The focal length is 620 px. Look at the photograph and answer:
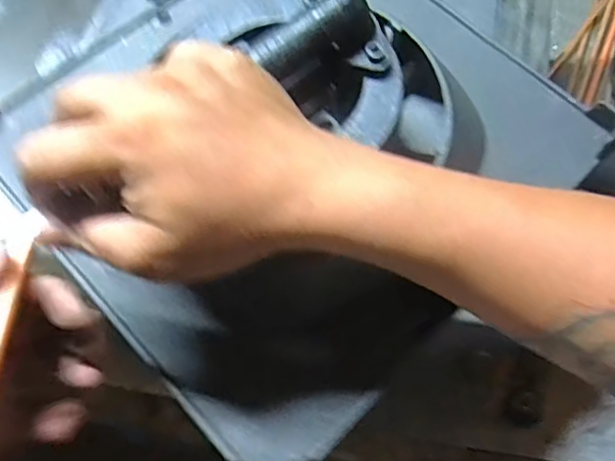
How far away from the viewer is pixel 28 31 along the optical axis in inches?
19.90

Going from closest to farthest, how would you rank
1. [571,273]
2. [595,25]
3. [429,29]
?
1. [571,273]
2. [429,29]
3. [595,25]

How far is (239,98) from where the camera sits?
27.5 cm

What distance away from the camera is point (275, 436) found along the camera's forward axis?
0.330m

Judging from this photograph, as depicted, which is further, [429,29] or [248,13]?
[429,29]

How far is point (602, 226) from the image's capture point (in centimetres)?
25.9

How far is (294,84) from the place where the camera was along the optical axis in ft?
1.155

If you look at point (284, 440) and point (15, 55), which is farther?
point (15, 55)

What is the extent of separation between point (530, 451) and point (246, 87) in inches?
19.13

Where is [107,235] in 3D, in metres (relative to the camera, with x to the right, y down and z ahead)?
(-0.080, 0.001, 0.270)

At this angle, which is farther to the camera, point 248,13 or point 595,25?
point 595,25

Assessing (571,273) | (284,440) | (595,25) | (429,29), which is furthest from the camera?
(595,25)

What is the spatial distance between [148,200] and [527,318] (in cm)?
16.4

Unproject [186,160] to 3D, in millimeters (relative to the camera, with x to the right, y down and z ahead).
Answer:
(-46, -28, 252)

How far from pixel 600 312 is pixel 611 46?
66.1 cm

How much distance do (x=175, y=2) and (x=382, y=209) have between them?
283mm

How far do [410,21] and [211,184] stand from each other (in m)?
0.245

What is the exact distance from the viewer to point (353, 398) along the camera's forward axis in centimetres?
33.2

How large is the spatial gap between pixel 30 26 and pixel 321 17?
0.948 feet

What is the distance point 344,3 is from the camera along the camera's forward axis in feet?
1.067

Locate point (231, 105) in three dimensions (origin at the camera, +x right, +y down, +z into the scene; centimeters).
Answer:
(-3.1, -5.4, 27.2)

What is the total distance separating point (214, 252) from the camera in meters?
0.262

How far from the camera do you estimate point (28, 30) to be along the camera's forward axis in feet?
1.662
